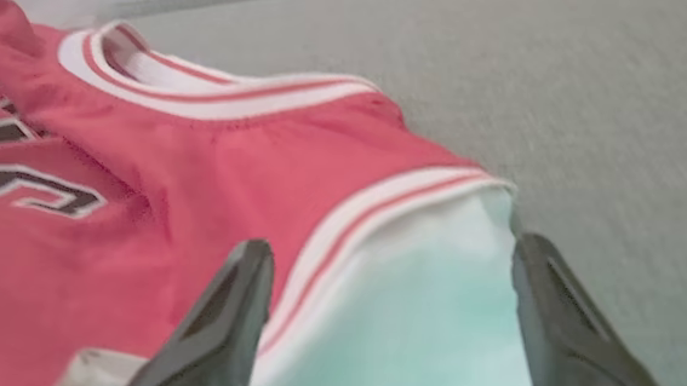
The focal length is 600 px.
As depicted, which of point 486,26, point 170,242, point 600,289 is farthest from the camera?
point 486,26

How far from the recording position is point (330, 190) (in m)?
0.17

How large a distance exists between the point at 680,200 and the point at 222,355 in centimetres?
15.7

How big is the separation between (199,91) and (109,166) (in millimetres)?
46

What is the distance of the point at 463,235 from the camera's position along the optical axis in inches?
5.96

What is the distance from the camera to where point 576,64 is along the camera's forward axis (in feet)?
0.82

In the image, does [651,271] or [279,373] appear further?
[651,271]

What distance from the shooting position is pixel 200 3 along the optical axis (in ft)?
1.91

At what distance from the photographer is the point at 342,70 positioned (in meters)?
0.28

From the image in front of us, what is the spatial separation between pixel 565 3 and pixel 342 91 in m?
0.16

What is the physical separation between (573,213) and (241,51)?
19.2cm

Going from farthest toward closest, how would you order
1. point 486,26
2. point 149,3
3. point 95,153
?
point 149,3, point 486,26, point 95,153

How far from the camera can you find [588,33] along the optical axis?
0.27 metres

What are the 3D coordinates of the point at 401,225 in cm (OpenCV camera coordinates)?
(1.5, 0.8, 15.2)

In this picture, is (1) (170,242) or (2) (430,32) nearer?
(1) (170,242)

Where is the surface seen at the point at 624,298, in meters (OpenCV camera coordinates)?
(0.076, 0.029, 0.156)

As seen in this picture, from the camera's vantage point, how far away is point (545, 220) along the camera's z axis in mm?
181

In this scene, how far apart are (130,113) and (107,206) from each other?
0.132 ft

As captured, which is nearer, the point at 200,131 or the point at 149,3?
the point at 200,131

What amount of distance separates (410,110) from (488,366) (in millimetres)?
126

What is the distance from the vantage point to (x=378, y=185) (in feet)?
0.54

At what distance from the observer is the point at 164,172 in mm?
195

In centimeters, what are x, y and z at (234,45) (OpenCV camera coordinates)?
(-5.6, -7.7, 31.7)
